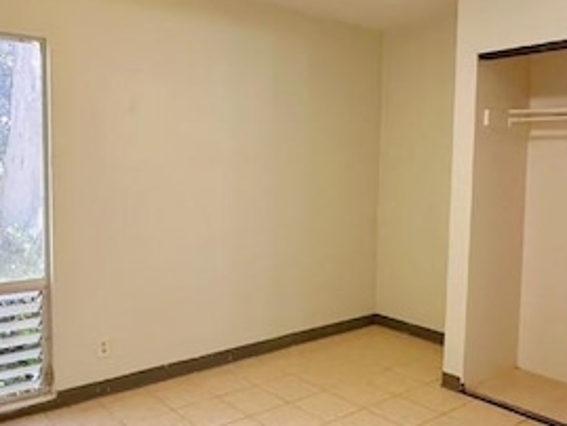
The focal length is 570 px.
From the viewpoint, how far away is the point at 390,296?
195 inches

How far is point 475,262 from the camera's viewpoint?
364 centimetres

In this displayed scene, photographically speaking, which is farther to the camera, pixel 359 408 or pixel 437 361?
pixel 437 361

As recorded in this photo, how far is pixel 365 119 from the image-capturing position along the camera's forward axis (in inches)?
188

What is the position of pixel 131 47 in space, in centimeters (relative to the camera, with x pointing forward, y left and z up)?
(329, 93, 99)

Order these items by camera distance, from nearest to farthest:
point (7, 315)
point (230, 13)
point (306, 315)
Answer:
point (7, 315) < point (230, 13) < point (306, 315)

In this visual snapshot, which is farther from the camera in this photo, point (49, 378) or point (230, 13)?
point (230, 13)

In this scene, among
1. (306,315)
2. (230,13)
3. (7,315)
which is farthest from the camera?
(306,315)

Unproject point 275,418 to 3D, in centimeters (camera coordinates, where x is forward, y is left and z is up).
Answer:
(319, 7, -115)

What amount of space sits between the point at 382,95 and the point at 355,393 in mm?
2509

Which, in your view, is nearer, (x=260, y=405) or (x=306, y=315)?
(x=260, y=405)

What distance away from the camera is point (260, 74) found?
3974mm

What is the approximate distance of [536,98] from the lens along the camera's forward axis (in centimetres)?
387

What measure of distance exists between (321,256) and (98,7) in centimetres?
247

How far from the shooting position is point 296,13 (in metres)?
4.16

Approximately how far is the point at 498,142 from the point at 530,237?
0.72 meters

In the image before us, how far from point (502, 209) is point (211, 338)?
2.10 m

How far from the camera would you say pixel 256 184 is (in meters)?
4.03

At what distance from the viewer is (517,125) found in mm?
3839

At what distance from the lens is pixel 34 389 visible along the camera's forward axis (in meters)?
3.09

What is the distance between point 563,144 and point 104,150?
2853 millimetres

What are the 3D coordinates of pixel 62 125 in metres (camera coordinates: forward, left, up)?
(3.04, 1.25, 0.49)

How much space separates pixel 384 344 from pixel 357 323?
1.36 ft
